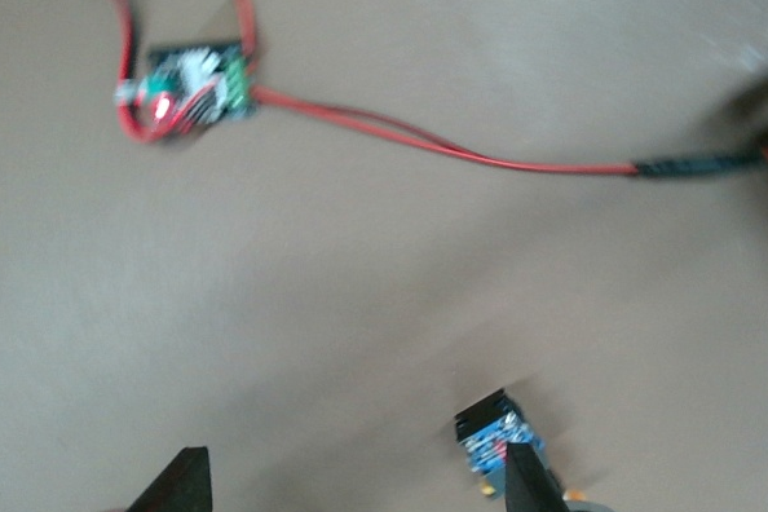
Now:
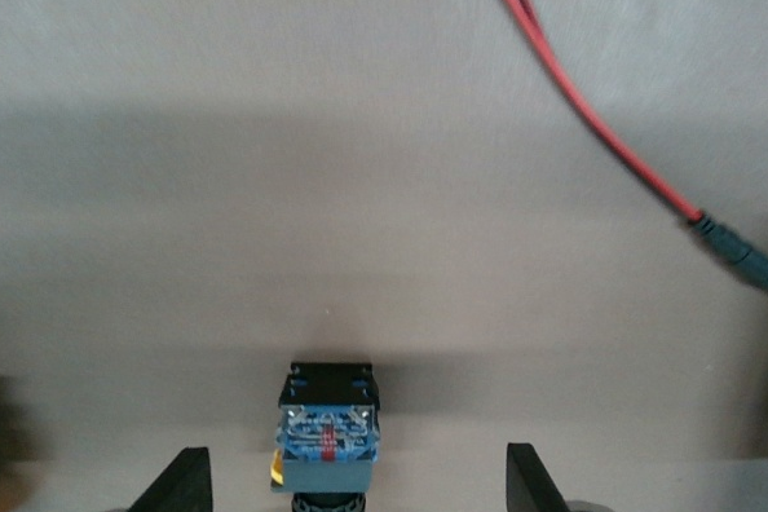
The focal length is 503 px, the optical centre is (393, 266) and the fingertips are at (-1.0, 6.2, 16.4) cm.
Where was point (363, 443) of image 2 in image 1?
[522, 438]
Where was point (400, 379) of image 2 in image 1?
[528, 386]
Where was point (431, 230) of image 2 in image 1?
[478, 288]
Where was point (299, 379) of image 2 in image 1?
[463, 422]
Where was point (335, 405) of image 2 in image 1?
[490, 424]
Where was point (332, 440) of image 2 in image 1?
[502, 447]
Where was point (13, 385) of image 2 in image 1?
out of view
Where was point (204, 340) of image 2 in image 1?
[397, 432]
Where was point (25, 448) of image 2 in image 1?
out of view
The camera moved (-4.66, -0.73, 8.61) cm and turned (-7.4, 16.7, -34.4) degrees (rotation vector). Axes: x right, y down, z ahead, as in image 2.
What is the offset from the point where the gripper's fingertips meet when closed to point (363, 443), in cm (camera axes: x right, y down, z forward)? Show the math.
In image 1: (522, 438)
Lens distortion: small
With the camera's turn undone = (522, 438) rotated by (7.4, -16.7, 34.4) degrees = (284, 369)
Disparity in x = 284 − 363 = -79 px
Pixels from centre = 284 − 393 = -109 px
Depth = (focal length × move right − pixels from centre × move ahead) / disparity = (503 × (-4.66) − (-109) × 8.61) / (-79) = (-2343.98 − (-938.49)) / (-79) = -1405.49 / (-79) = 17.8 cm
Right of the camera = (x − centre x) × depth / focal length = (363 − 393) × 17.8 / 503 = -1.1 cm
Down from the camera = (y − centre y) × depth / focal length = (443 − 266) × 17.8 / 503 = 6.3 cm
Offset = (right, down, depth) − fingertips = (-1.1, 6.3, 17.8) − (-1.0, 6.2, 16.4) = (-0.1, 0.1, 1.4) cm
Would closing now pinch that exact spot? maybe
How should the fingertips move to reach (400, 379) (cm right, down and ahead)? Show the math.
In image 1: (528, 386)
Lens distortion: small
With the camera's turn undone = (528, 386) rotated by (7.4, -16.7, 34.4) degrees = (317, 332)
Disparity in x = 317 − 400 = -83 px
Pixels from centre = 317 − 393 = -76 px
Depth = (focal length × move right − pixels from centre × move ahead) / disparity = (503 × (-4.66) − (-76) × 8.61) / (-83) = (-2343.98 − (-654.36)) / (-83) = -1689.62 / (-83) = 20.4 cm
Right of the camera = (x − centre x) × depth / focal length = (400 − 393) × 20.4 / 503 = 0.3 cm
Down from the camera = (y − centre y) × depth / focal length = (379 − 266) × 20.4 / 503 = 4.6 cm
Offset = (right, down, depth) − fingertips = (0.3, 4.6, 20.4) − (-1.0, 6.2, 16.4) = (1.3, -1.6, 4.0) cm
Would closing now pinch that exact spot? no
